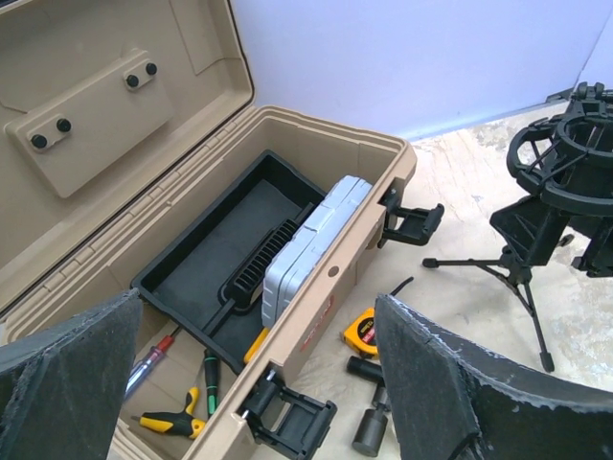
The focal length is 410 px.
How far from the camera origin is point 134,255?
1.492ft

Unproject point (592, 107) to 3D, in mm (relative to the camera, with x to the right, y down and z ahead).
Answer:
(224, -96, 336)

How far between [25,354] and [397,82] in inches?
29.44

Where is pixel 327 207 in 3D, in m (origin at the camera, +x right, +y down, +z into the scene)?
(0.023, -0.026, 0.484)

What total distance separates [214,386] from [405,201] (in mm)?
418

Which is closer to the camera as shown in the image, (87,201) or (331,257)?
(331,257)

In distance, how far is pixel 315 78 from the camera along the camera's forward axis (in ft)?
2.222

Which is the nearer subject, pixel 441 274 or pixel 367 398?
pixel 367 398

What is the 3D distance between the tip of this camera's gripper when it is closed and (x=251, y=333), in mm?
380

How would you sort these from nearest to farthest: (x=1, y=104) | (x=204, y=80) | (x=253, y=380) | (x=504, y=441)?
(x=504, y=441)
(x=253, y=380)
(x=1, y=104)
(x=204, y=80)

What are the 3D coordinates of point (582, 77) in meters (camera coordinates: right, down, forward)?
(0.559, -0.310, 0.867)

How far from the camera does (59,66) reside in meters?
0.383

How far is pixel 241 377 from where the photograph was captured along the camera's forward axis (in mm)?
328

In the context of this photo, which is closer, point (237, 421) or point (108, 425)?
point (108, 425)

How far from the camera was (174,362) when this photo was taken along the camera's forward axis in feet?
1.691

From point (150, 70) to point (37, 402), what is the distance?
442 millimetres

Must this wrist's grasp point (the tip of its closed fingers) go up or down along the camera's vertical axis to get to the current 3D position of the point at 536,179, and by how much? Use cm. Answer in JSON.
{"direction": "up", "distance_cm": 6.4}

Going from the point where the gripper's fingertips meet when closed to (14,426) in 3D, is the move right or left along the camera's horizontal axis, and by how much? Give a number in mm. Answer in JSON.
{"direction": "left", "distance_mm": 36}

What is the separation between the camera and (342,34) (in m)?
0.638

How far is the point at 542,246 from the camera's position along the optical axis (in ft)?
1.137

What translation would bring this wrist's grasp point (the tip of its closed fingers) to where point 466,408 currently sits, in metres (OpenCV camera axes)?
(0.048, 0.008, -0.069)

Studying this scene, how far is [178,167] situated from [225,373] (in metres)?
0.263

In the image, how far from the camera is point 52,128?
1.232 ft

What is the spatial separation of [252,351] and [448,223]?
365mm

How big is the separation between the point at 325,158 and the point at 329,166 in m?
0.013

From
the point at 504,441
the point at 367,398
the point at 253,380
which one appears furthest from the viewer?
the point at 367,398

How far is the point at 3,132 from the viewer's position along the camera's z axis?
1.170 ft
